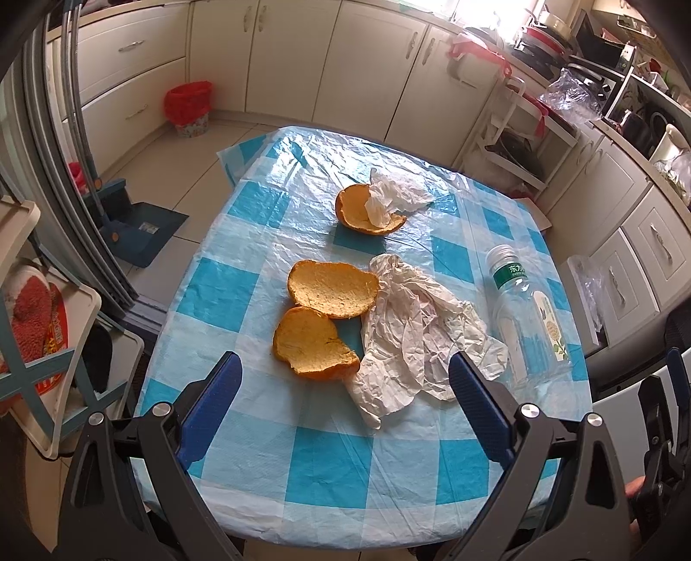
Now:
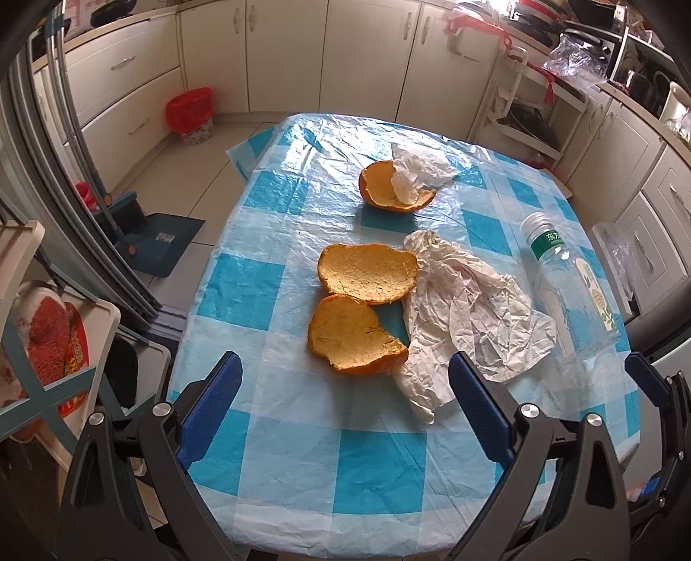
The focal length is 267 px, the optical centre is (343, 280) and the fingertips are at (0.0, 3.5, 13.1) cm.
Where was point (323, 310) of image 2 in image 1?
[288, 319]
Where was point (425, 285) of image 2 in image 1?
[384, 304]
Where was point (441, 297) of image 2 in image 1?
[398, 317]
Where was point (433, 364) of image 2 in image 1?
[383, 376]
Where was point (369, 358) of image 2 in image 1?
[325, 365]
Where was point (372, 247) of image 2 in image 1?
[339, 266]
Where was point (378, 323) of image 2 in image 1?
[336, 335]
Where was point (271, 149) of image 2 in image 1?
[259, 160]
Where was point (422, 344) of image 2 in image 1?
[375, 357]
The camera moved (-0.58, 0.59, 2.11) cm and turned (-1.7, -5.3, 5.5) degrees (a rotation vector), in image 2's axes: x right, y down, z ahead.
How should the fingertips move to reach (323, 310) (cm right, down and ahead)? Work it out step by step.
Same point in image 1: (288, 319)
Lens distortion: small
With the camera's turn undone = (288, 319) rotated by (1.7, 5.3, -5.5) degrees = (317, 314)
Shift in x = 317 − 323 = -6 px, too small to triangulate
Estimated depth ≈ 16.4 cm
Right of the camera = (x − centre x) × depth ÷ focal length = (323 − 343) × 16.4 ÷ 267 = -1.2 cm
Down from the camera = (y − centre y) × depth ÷ focal length = (310 − 280) × 16.4 ÷ 267 = 1.8 cm
Offset = (right, down, depth) − fingertips = (-1.2, 1.8, 16.4) − (0.0, 3.5, 13.1) = (-1.2, -1.7, 3.3) cm
Would the fingertips close on that exact spot? no
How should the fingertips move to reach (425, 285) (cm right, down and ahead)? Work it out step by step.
Same point in image 1: (384, 304)
Lens distortion: too large to triangulate
Estimated depth ≈ 19.2 cm
Right of the camera ≈ 6.1 cm
Down from the camera ≈ 0.3 cm
Offset = (right, down, depth) − fingertips = (6.1, 0.3, 19.2) − (0.0, 3.5, 13.1) = (6.1, -3.2, 6.1) cm
Would the fingertips close on that exact spot? no
